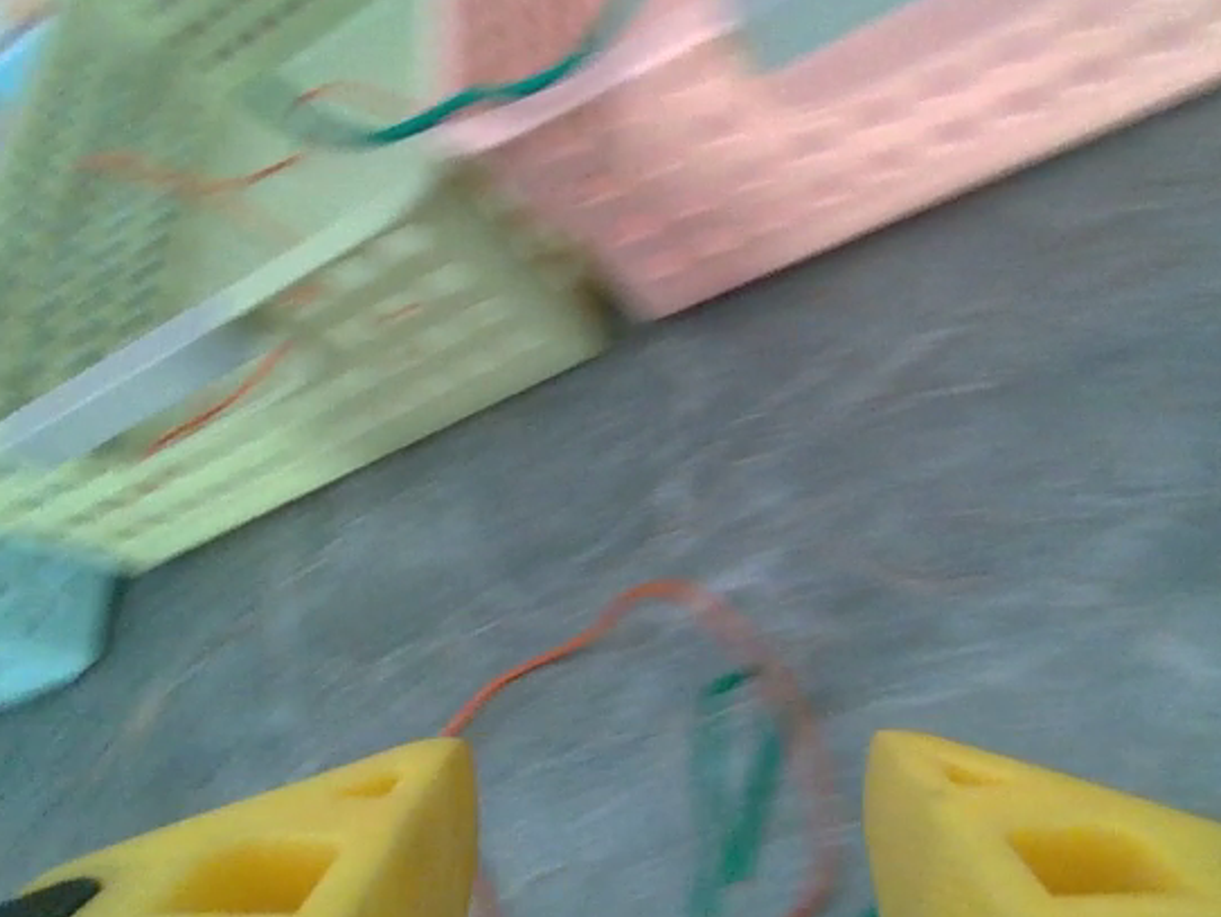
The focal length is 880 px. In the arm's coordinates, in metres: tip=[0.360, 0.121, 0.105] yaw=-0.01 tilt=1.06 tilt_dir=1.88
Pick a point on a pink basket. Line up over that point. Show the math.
Pink basket: at (706, 172)
Spot straight below the gripper: (904, 845)
Offset right in the picture ≈ -0.011 m
Offset up in the picture ≈ 0.130 m
Picture right, in the arm's axes = (cos(yaw), sin(yaw)) = (cos(-0.01), sin(-0.01)) = (1.000, -0.010)
Picture up, in the arm's axes = (-sin(yaw), cos(yaw)) = (0.010, 1.000)
Move = offset right × picture right + offset up × picture up = -0.011 × (1.000, -0.010) + 0.130 × (0.010, 1.000) = (-0.010, 0.130) m
Goal = tip + move = (0.360, 0.121) + (-0.010, 0.130) = (0.350, 0.251) m
Length of the move = √((-0.010)² + 0.130²) = 0.130 m
Lined up already (within 0.02 m)? 0.130 ≥ 0.02, so no
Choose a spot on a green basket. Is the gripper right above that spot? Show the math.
Green basket: at (109, 307)
Spot straight below the gripper: (904, 845)
Offset right in the picture ≈ -0.272 m
Offset up in the picture ≈ 0.198 m
Picture right, in the arm's axes = (cos(yaw), sin(yaw)) = (cos(-0.01), sin(-0.01)) = (1.000, -0.010)
Picture up, in the arm's axes = (-sin(yaw), cos(yaw)) = (0.010, 1.000)
Move = offset right × picture right + offset up × picture up = -0.272 × (1.000, -0.010) + 0.198 × (0.010, 1.000) = (-0.270, 0.201) m
Goal = tip + move = (0.360, 0.121) + (-0.270, 0.201) = (0.090, 0.322) m
Length of the move = √((-0.270)² + 0.201²) = 0.337 m
Lined up (within 0.02 m)? 0.337 ≥ 0.02, so no
